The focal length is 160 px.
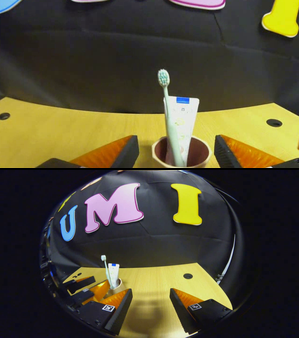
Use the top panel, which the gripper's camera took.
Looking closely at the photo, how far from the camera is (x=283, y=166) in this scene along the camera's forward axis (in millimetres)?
57

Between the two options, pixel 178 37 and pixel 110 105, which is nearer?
pixel 178 37

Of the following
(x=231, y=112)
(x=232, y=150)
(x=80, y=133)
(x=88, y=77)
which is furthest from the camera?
(x=231, y=112)

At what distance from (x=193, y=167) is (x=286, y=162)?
0.112 metres

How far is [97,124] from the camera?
36.8cm

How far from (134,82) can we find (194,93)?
0.163 m

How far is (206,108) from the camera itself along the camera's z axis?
43.2 centimetres

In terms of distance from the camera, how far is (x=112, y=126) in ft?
1.207

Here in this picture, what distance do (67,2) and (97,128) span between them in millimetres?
340

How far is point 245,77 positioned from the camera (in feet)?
1.258

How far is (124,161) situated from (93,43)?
0.970 feet

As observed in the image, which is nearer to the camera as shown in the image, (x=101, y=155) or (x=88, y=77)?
(x=101, y=155)

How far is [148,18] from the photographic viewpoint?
0.309m

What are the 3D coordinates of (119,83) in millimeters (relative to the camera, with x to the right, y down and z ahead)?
(-77, 0, 385)

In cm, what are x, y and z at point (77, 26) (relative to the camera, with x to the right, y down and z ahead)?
(-16.8, -14.1, 29.9)

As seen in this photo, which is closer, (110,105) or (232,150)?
(232,150)

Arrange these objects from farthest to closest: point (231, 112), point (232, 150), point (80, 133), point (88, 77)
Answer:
point (231, 112) → point (88, 77) → point (80, 133) → point (232, 150)

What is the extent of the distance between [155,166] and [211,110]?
1.043ft

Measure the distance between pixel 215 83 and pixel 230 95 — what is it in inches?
3.00

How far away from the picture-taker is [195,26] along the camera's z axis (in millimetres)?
321

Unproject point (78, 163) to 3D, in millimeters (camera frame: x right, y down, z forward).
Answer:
(-59, 71, 97)

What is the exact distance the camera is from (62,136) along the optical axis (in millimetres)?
298

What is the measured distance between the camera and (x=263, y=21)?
306mm
